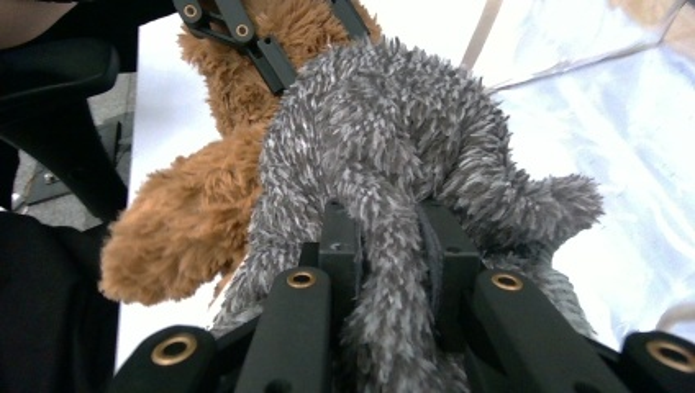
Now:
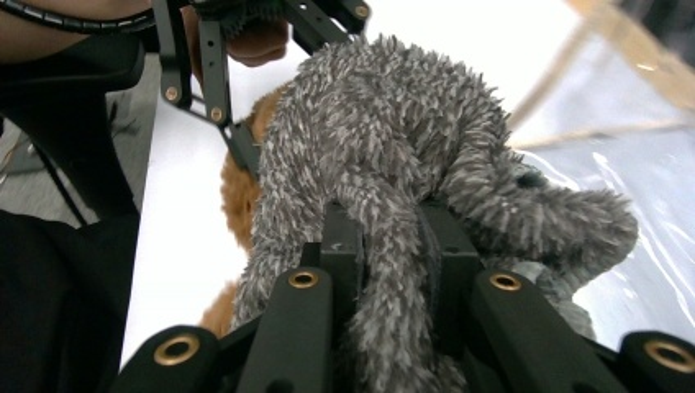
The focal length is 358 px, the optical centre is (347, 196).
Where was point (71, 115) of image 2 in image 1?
[60, 126]
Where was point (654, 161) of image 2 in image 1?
[625, 81]
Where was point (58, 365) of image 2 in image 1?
[70, 349]
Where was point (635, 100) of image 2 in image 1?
[603, 26]
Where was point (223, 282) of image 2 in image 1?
hidden
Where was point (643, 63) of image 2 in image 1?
out of view
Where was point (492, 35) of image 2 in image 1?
out of view
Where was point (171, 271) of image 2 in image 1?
hidden
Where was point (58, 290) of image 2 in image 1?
[63, 283]
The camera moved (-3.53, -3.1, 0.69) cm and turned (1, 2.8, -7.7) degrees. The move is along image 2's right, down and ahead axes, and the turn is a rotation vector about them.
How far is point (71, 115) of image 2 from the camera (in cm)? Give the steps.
Match in image 1: (60, 126)
Lens distortion: small
Corrected for the turn = (60, 126) rotated by (-1, -2.8, 7.7) degrees = (44, 89)
Shift in x = 44 - 71 = -27 px
Pixels from centre = 44 - 347 = -303 px
Depth = (focal length * move right - pixels from centre * move ahead) / shift = (358 * (-3.53) - (-303) * 0.69) / (-27) = (-1263.74 - (-209.07)) / (-27) = -1054.67 / (-27) = 39.1 cm
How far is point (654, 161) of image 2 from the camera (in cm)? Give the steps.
Match in image 1: (625, 81)
Lens distortion: small
Corrected for the turn = (625, 81) rotated by (-1, -2.8, 7.7) degrees = (609, 127)
Shift in x = 609 - 654 = -45 px
Pixels from centre = 609 - 347 = 262 px
Depth = (focal length * move right - pixels from centre * move ahead) / shift = (358 * (-3.53) - 262 * 0.69) / (-45) = (-1263.74 - 180.78) / (-45) = -1444.52 / (-45) = 32.1 cm
